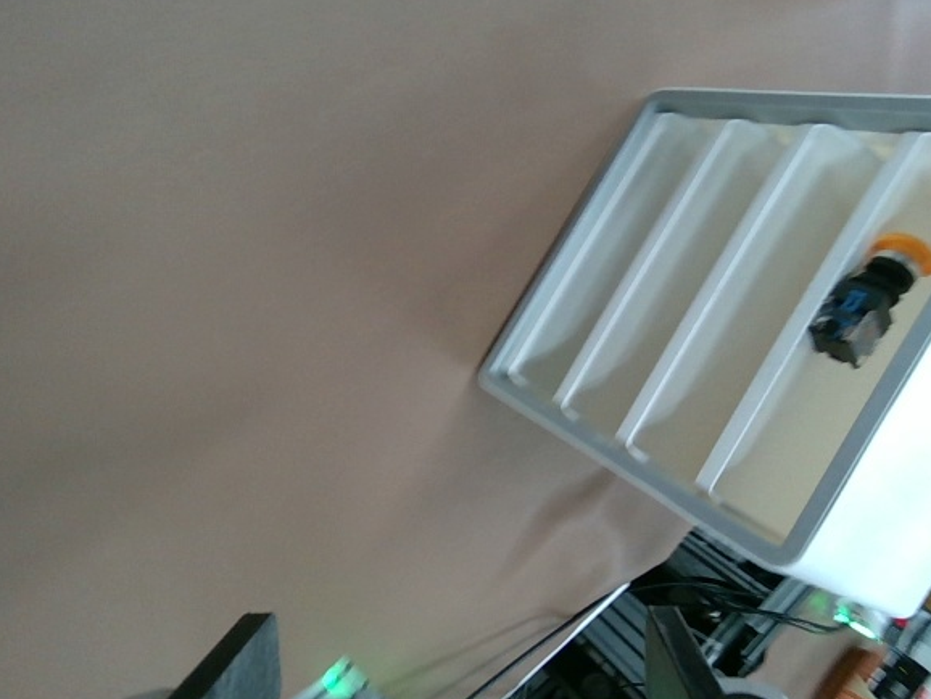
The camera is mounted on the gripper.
What's the planar correction from the current tool axis to the orange-capped button located at (873, 298)? Answer in a sentence.
Jog 22.5 cm right and 9.7 cm up.
What forward advance puts the fingertips level with the orange-capped button located at (873, 298)? Tell me briefly.
Close to 20.7 cm.
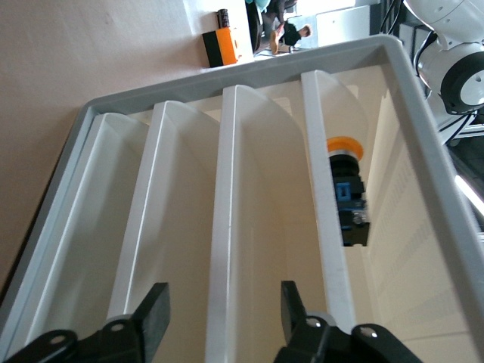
What's the planar correction from the current tool axis to the orange-capped button located at (344, 147)? Answer in a sentence.
Jog 8.7 cm right and 8.5 cm up.
What forward advance puts the fingertips level with the orange-capped button located at (344, 147)? Tell me briefly.
Close to 7.0 cm.
